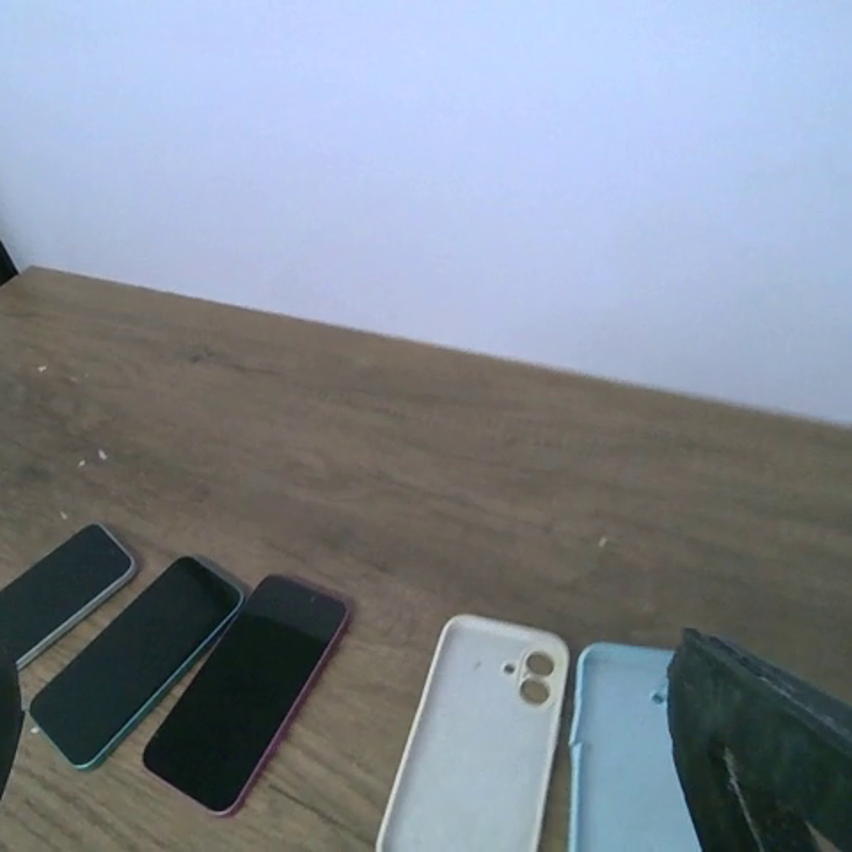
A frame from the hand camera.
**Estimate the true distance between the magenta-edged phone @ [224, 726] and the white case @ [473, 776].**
About 14.7 centimeters, straight-line.

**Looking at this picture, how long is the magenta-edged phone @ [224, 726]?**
Best guess, 14.5 centimeters.

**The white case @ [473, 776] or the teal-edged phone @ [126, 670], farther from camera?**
The teal-edged phone is the more distant one.

